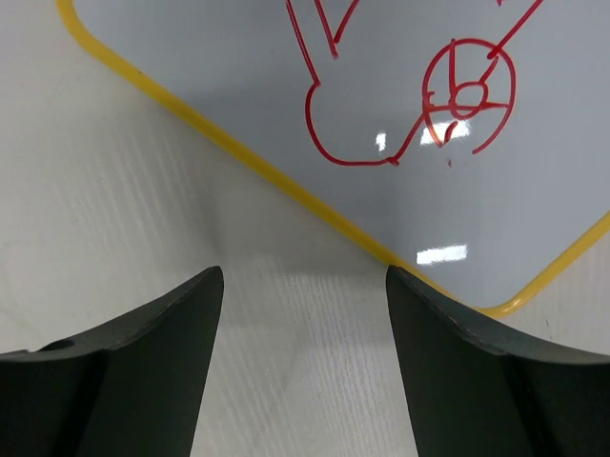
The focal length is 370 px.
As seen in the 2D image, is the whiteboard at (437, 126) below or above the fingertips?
The whiteboard at (437, 126) appears above the fingertips in the 2D image.
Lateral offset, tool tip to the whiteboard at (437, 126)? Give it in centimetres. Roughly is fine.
5cm to the right, approximately.
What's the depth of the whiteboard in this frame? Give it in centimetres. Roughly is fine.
Approximately 14cm.
